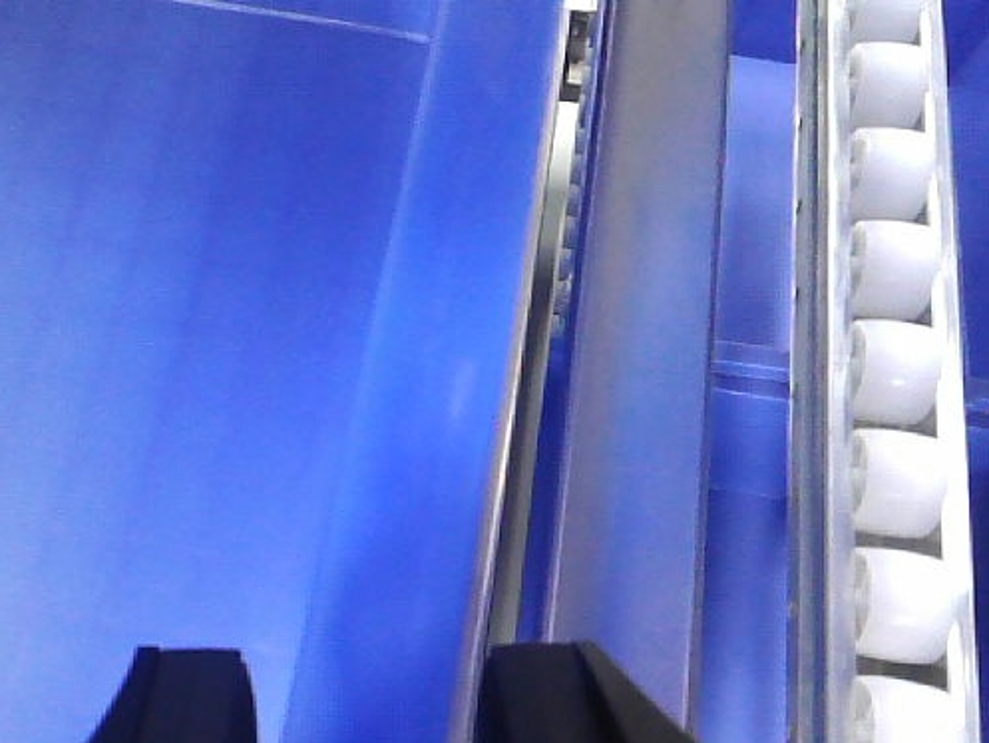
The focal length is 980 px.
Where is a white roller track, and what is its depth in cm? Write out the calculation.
Location: (898, 481)
Edges: (829, 463), (966, 456)
Apparent size = sqrt((966 - 829)^2 + (463 - 456)^2) = 137 px
True size: about 3.9 cm
Depth = focal length * true size / apparent size = 980 * 3.9 / 137 = 27.9 cm
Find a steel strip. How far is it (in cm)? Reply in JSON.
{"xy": [649, 339], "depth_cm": 25.2}
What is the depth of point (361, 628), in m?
0.19
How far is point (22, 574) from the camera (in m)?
0.26
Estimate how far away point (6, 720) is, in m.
0.24
